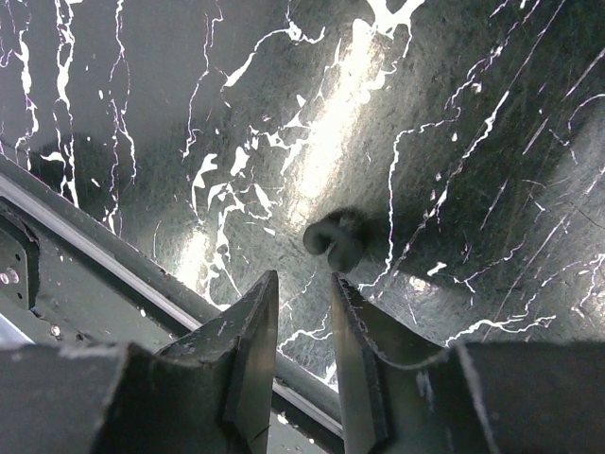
Depth to point <189, 212>, please. Answer in inches. Round it. Number only.
Answer: 8
Depth to point <228, 179>, please. Answer in inches. Round it. Number only.
Answer: 7
Depth to point <288, 21>, please. Answer in inches. Round it. Number only.
Answer: 6
Depth to point <541, 142>, please. Answer in inches. Round it. Number only.
Answer: 5
Depth to point <298, 281>, please. Answer in inches. Round it. Number only.
Answer: 7
Depth to point <133, 87>, please. Answer in inches. Round it. Number only.
Answer: 7
Roughly how far is point <541, 142> from point <189, 212> in the actual scene in inches? Round it. Number only.
Answer: 6
